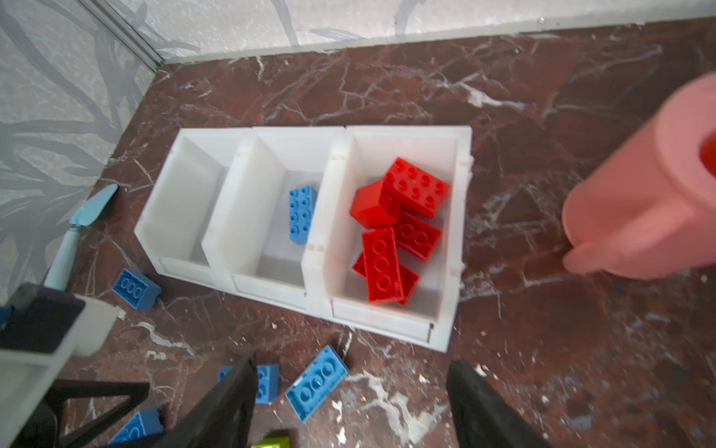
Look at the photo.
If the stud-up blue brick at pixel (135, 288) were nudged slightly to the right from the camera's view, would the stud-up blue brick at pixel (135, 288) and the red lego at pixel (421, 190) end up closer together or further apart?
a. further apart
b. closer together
b
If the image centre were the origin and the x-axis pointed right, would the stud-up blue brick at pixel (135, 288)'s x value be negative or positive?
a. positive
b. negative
b
